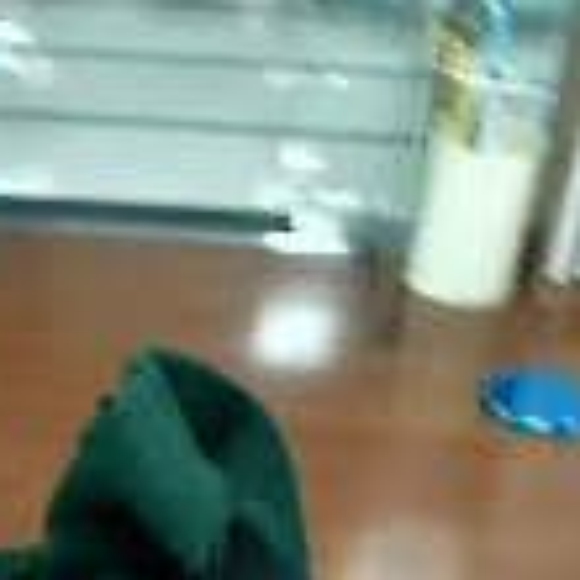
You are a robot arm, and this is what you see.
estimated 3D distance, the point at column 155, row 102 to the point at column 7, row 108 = 17.4 centimeters
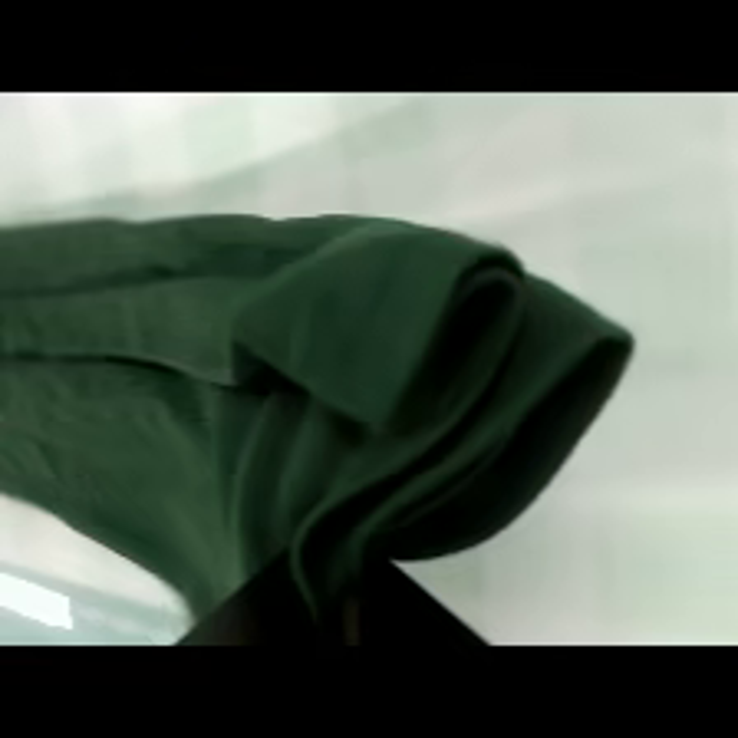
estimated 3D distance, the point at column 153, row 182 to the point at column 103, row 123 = 4.2 centimeters
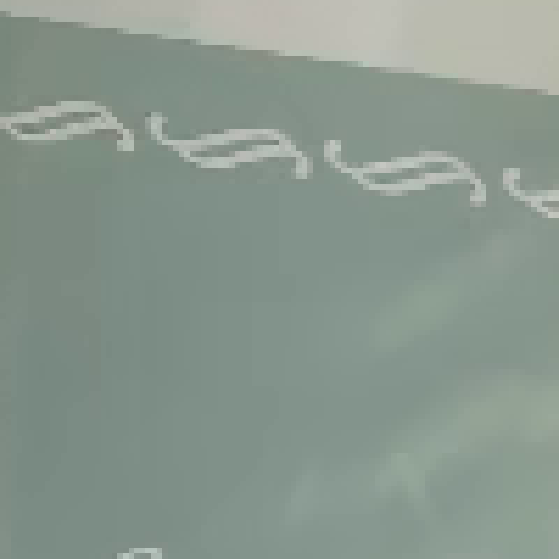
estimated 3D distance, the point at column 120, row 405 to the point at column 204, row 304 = 3.2 centimeters
